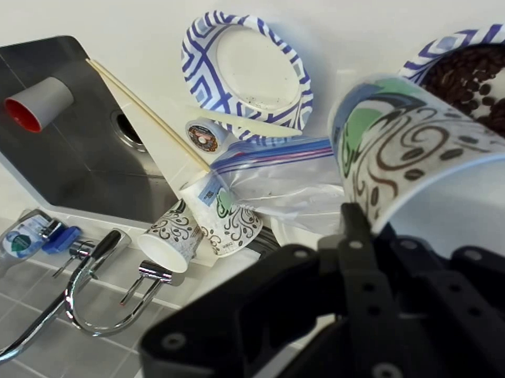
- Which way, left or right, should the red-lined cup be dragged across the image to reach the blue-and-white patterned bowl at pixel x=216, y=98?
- Right
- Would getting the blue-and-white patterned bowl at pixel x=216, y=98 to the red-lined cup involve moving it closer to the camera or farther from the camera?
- Farther
